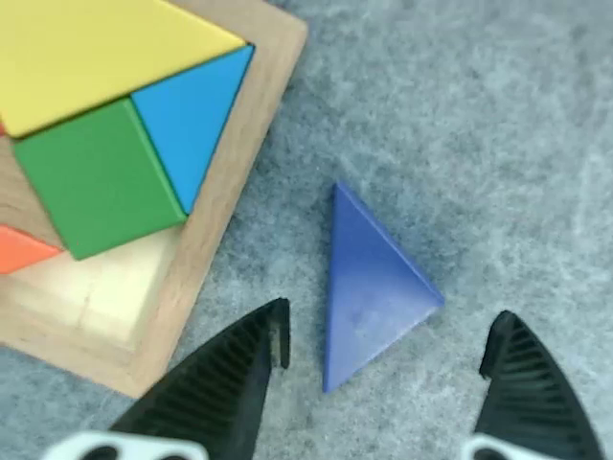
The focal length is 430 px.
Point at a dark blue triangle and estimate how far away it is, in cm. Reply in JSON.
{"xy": [379, 296], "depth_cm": 12.4}
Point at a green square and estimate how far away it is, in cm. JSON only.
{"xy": [94, 172], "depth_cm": 11.7}
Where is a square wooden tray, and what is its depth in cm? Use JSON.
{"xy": [102, 316], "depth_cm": 13.6}
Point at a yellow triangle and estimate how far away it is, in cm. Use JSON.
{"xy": [73, 55], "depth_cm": 11.1}
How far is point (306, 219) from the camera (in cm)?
12.9
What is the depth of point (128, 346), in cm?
13.8
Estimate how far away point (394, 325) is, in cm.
12.5
